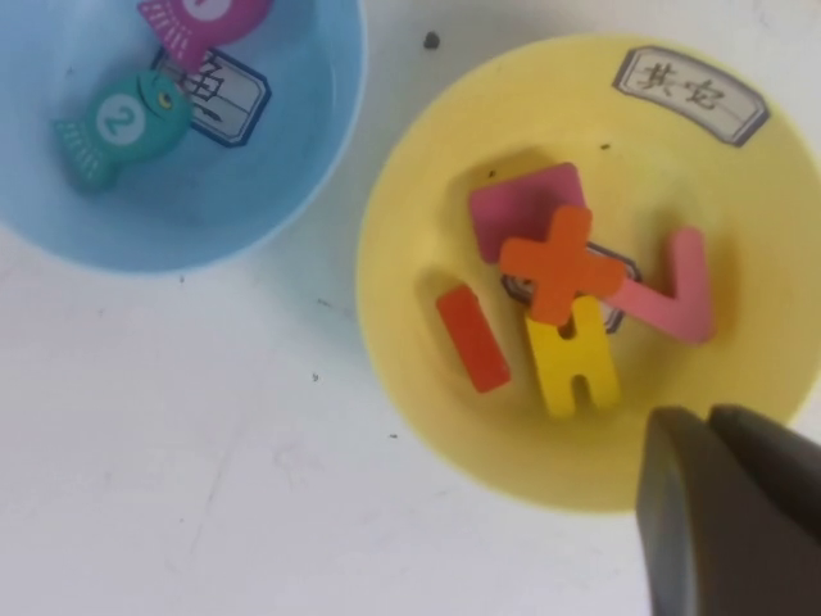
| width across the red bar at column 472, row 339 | 1.2 cm. |
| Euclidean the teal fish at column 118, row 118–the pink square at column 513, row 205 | 12.5 cm. |
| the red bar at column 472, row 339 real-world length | 3.3 cm. |
